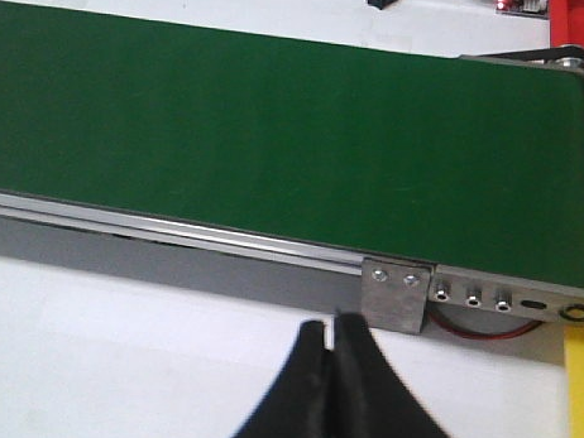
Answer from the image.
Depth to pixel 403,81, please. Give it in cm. 36.4 cm.
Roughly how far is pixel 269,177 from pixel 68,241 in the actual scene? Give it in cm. 15.0 cm.
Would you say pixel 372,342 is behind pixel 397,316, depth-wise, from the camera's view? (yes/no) No.
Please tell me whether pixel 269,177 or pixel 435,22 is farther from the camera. Pixel 435,22.
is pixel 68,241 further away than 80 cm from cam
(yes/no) No.
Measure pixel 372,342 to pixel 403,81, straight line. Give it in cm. 28.7 cm.
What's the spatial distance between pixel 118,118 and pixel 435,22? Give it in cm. 28.2 cm.
